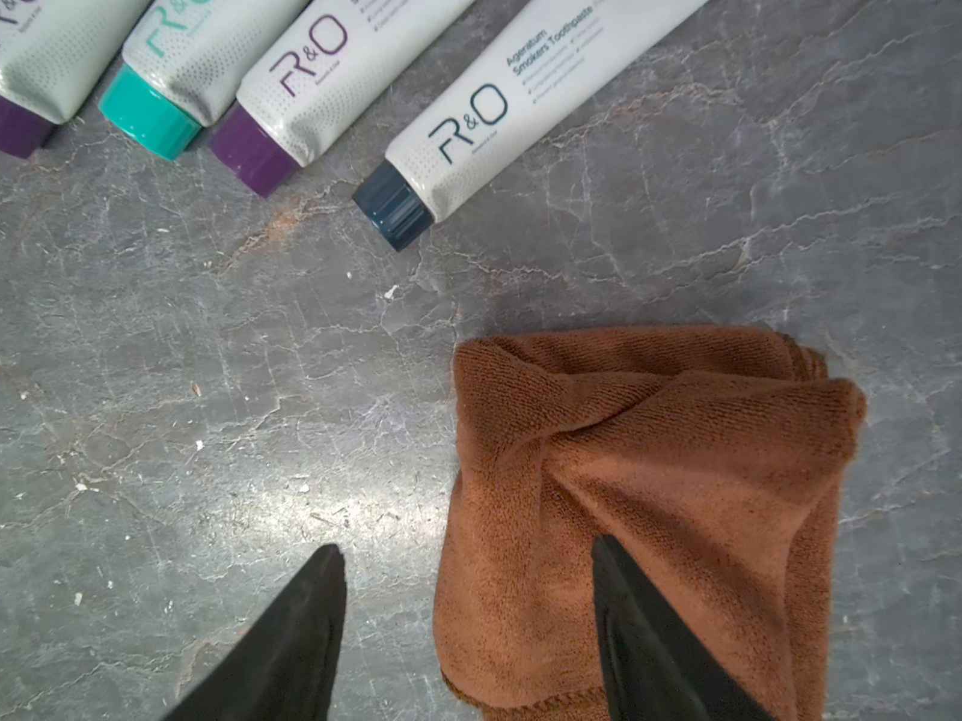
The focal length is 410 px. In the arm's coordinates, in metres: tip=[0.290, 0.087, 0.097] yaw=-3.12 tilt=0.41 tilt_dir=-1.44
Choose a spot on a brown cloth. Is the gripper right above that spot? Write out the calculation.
Brown cloth: at (646, 449)
Where the gripper would land: (474, 488)
Offset right in the image ≈ 0.063 m
Offset up in the image ≈ 0.016 m
Image right, in the arm's axes = (cos(yaw), sin(yaw)) = (cos(-3.12), sin(-3.12)) = (-1.000, -0.022)
Image up, in the arm's axes = (-sin(yaw), cos(yaw)) = (0.022, -1.000)
Move = offset right * image right + offset up * image up = 0.063 * (-1.000, -0.022) + 0.016 * (0.022, -1.000) = (-0.063, -0.017) m
New position = tip + move = (0.290, 0.087) + (-0.063, -0.017) = (0.227, 0.070) m
Distance to move = sqrt((-0.063)^2 + (-0.017)^2) = 0.065 m
Lined up (within 0.02 m)? 0.065 >= 0.02, so no
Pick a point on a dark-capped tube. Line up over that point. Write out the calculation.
Dark-capped tube: at (459, 142)
Where the gripper would land: (474, 488)
Offset right in the image ≈ -0.006 m
Offset up in the image ≈ 0.117 m
Image right, in the arm's axes = (cos(yaw), sin(yaw)) = (cos(-3.12), sin(-3.12)) = (-1.000, -0.022)
Image up, in the arm's axes = (-sin(yaw), cos(yaw)) = (0.022, -1.000)
Move = offset right * image right + offset up * image up = -0.006 * (-1.000, -0.022) + 0.117 * (0.022, -1.000) = (0.009, -0.117) m
New position = tip + move = (0.290, 0.087) + (0.009, -0.117) = (0.299, -0.030) m
Distance to move = sqrt(0.009^2 + (-0.117)^2) = 0.117 m
Lined up before moving (within 0.02 m)? 0.117 >= 0.02, so no
